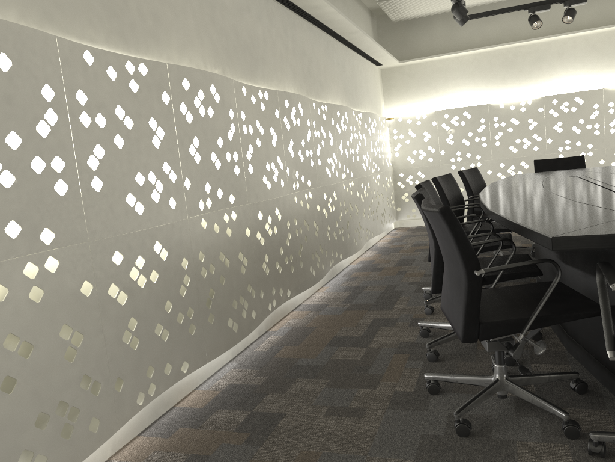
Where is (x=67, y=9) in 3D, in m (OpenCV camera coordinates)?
(-0.81, -0.74, 1.79)

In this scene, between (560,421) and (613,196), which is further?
(613,196)

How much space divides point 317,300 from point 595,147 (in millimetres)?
4128

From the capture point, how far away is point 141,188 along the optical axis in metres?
1.99

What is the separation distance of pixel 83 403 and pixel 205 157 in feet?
3.97

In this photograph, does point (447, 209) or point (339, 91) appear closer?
point (447, 209)

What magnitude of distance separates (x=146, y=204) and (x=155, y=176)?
0.14 meters

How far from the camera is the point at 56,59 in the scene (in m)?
1.65

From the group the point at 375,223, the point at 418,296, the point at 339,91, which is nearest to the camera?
the point at 418,296

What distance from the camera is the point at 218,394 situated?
7.48 feet

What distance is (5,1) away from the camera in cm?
156

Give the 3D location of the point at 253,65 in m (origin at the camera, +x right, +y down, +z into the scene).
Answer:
(-0.32, -0.98, 3.16)

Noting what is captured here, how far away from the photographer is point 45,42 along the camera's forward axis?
5.29ft

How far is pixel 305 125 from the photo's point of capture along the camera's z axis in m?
3.76

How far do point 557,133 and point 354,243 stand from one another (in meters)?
2.99

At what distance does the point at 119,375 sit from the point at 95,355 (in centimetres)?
15

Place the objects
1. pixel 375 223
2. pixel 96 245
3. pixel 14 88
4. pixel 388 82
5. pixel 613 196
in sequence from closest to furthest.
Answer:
pixel 14 88 → pixel 96 245 → pixel 613 196 → pixel 375 223 → pixel 388 82

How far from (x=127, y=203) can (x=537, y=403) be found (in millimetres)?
1561

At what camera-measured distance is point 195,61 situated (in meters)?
2.54

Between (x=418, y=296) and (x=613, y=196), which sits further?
(x=418, y=296)

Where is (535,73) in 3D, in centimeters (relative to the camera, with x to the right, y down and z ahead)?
(263, -181, 615)

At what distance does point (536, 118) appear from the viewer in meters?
6.10

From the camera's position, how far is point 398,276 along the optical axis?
4.14m
